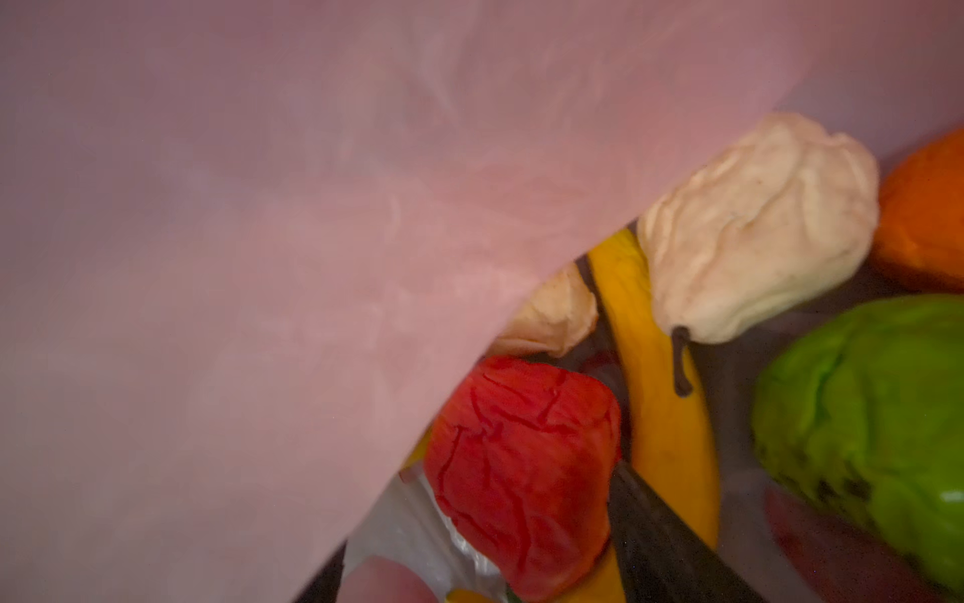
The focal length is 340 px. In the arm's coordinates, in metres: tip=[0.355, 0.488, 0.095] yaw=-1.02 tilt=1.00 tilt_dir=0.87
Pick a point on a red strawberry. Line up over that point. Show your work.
Red strawberry: pixel (521, 470)
Where the gripper would land: (501, 484)
Error right in the image ≈ 0.007 m
Error up in the image ≈ 0.004 m
Image right, in the arm's axes = (cos(yaw), sin(yaw)) = (cos(-1.02), sin(-1.02)) = (0.523, -0.852)
Image up, in the arm's axes = (-sin(yaw), cos(yaw)) = (0.852, 0.523)
Move = error right × image right + error up × image up = 0.007 × (0.523, -0.852) + 0.004 × (0.852, 0.523) = (0.007, -0.004) m
New position = tip + move = (0.355, 0.488) + (0.007, -0.004) = (0.362, 0.484) m
Distance to move = √(0.007² + (-0.004)²) = 0.008 m
Lined up to begin with (within 0.02 m)? 0.008 < 0.02, so yes
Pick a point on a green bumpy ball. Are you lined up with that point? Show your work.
Green bumpy ball: pixel (866, 407)
Where the gripper would land: (501, 484)
Error right in the image ≈ 0.094 m
Error up in the image ≈ 0.015 m
Image right, in the arm's axes = (cos(yaw), sin(yaw)) = (cos(-1.02), sin(-1.02)) = (0.523, -0.852)
Image up, in the arm's axes = (-sin(yaw), cos(yaw)) = (0.852, 0.523)
Move = error right × image right + error up × image up = 0.094 × (0.523, -0.852) + 0.015 × (0.852, 0.523) = (0.062, -0.072) m
New position = tip + move = (0.355, 0.488) + (0.062, -0.072) = (0.417, 0.416) m
Distance to move = √(0.062² + (-0.072)²) = 0.095 m
Lined up (within 0.02 m)? 0.095 ≥ 0.02, so no
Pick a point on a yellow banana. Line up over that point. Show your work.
Yellow banana: pixel (663, 417)
Where the gripper would land: (501, 484)
Error right in the image ≈ 0.052 m
Error up in the image ≈ 0.018 m
Image right, in the arm's axes = (cos(yaw), sin(yaw)) = (cos(-1.02), sin(-1.02)) = (0.523, -0.852)
Image up, in the arm's axes = (-sin(yaw), cos(yaw)) = (0.852, 0.523)
Move = error right × image right + error up × image up = 0.052 × (0.523, -0.852) + 0.018 × (0.852, 0.523) = (0.043, -0.035) m
New position = tip + move = (0.355, 0.488) + (0.043, -0.035) = (0.398, 0.453) m
Distance to move = √(0.043² + (-0.035)²) = 0.055 m
Lined up to begin with (within 0.02 m)? 0.055 ≥ 0.02, so no
